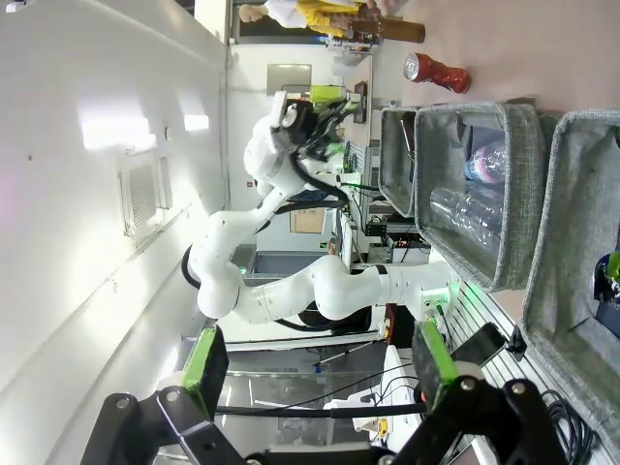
The camera sees the spot at pixel 552,107 at a depth of 0.3 m.
Out of the spot at pixel 387,133 and the spot at pixel 68,304, the one further from the camera is the spot at pixel 68,304.
The spot at pixel 179,51 is farther from the camera than the spot at pixel 53,97 by 2.0 m.
The spot at pixel 179,51 and the spot at pixel 387,133 are 3.9 m apart.
The range from the camera to the spot at pixel 159,135 is 3.3 m.
The spot at pixel 22,376 lies at roughly 1.3 m from the camera.
Measured point to point, the spot at pixel 53,97 and the spot at pixel 159,135 are 1.7 m apart.
